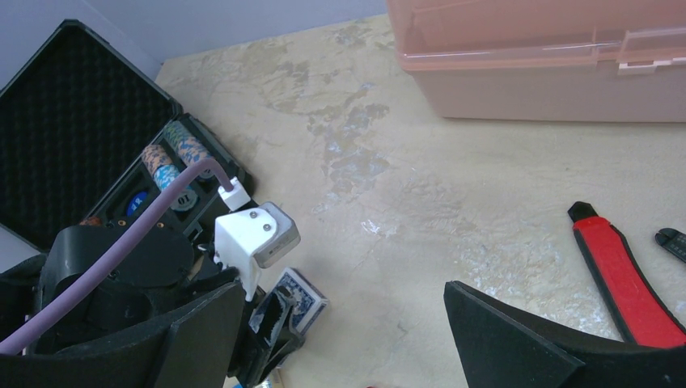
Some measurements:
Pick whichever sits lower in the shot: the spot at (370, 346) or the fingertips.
the spot at (370, 346)
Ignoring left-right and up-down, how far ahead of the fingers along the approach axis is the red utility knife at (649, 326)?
3.8 cm
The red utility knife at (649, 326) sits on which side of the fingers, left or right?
right
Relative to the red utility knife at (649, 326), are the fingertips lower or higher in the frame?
higher
